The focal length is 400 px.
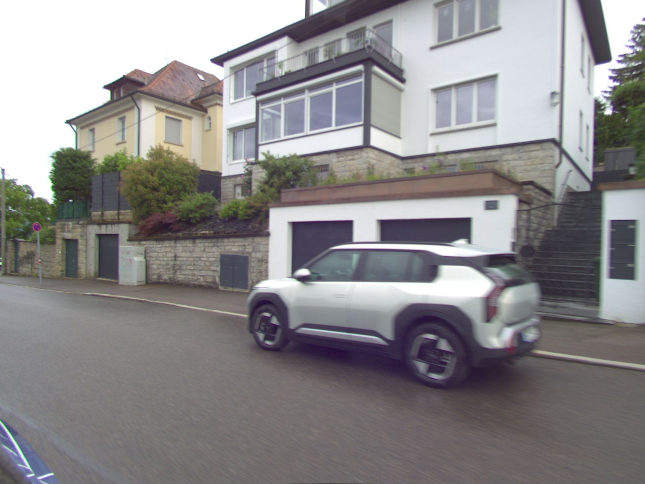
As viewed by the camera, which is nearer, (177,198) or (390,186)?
(390,186)

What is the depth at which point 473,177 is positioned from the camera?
29.0ft

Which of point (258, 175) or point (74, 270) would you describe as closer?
point (258, 175)

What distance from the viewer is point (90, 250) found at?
21.0 meters

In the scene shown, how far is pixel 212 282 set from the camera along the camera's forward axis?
14315 millimetres

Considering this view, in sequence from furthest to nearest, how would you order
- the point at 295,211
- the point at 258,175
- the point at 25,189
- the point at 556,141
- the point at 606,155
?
the point at 25,189
the point at 606,155
the point at 258,175
the point at 556,141
the point at 295,211

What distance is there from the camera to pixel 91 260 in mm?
20845

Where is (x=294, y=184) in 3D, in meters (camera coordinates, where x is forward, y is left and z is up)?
(13.85, 0.96, 1.94)

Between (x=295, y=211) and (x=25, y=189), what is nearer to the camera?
(x=295, y=211)

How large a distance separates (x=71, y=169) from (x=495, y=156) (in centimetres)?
2367

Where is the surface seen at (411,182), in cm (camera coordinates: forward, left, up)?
(979, -219, 140)

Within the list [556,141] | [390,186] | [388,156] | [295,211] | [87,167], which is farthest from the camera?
[87,167]

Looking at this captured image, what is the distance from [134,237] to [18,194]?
57.4 meters

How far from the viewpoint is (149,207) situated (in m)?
17.8

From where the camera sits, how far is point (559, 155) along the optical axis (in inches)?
537

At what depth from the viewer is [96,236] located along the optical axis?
68.3ft

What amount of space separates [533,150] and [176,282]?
533 inches

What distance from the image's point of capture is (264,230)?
13.1m

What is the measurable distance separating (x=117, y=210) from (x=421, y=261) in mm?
18599

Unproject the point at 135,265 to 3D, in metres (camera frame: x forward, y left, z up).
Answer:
(16.79, 7.71, -0.93)

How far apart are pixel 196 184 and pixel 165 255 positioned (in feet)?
13.7

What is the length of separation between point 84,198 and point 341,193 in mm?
20381

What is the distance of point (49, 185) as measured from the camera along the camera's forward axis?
2459 cm
